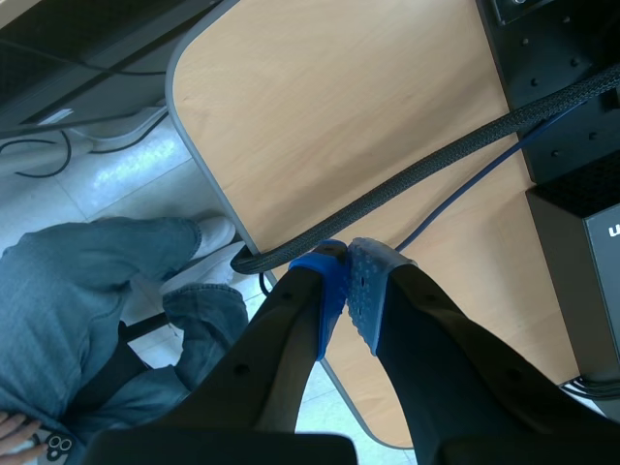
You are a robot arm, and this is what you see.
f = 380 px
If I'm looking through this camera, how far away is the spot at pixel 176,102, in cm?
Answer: 29.5
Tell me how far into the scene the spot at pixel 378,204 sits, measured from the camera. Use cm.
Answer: 29.5
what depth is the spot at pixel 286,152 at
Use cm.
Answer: 30.9
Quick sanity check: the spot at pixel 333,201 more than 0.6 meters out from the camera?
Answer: no
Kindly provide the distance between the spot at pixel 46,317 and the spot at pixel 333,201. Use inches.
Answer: 21.5
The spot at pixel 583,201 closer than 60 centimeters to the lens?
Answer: yes
